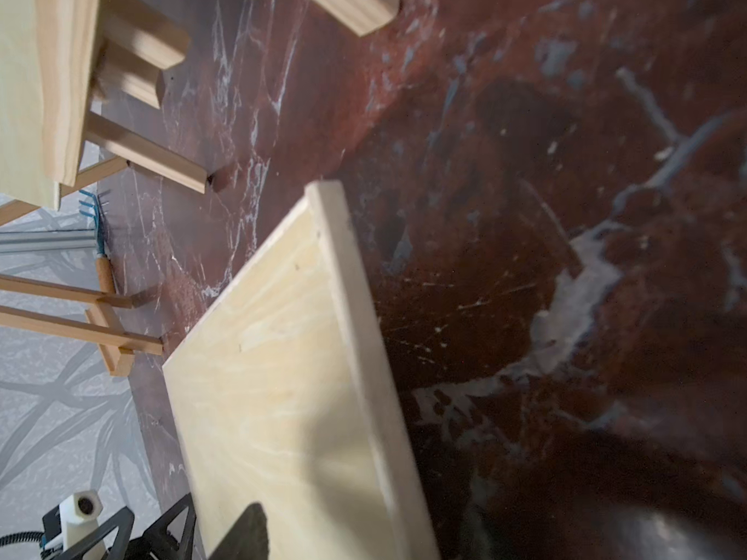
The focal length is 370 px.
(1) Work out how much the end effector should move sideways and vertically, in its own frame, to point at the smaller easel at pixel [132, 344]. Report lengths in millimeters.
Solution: 280mm to the left, 148mm down
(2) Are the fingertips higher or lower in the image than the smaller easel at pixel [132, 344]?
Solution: lower
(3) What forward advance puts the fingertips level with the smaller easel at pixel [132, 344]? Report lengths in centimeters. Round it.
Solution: 32cm
